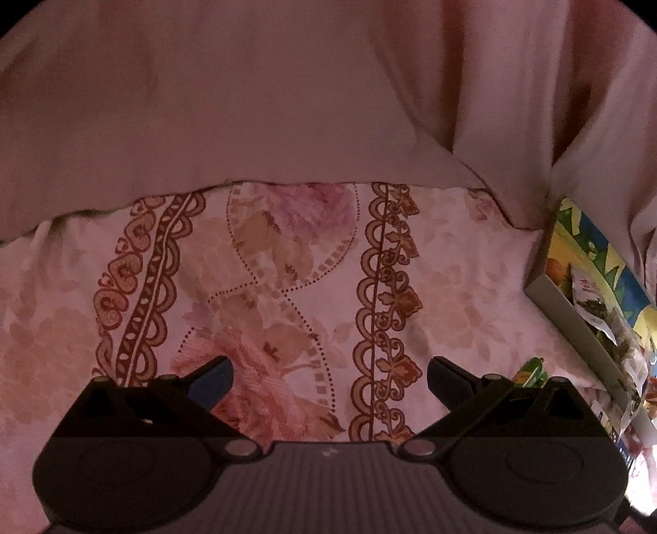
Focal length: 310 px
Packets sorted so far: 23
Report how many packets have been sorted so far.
23 packets.
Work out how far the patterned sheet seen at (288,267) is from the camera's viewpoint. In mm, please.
207 millimeters.
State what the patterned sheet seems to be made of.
Woven fabric, perhaps cotton.
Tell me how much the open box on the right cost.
I can't tell its price from the photo.
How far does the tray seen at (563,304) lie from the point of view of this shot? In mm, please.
245 millimeters.
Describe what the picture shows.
A dark gripper reaches over a pink floral sheet, with a plain pink cloth across the top and an open, colourful box holding small packets on the right.
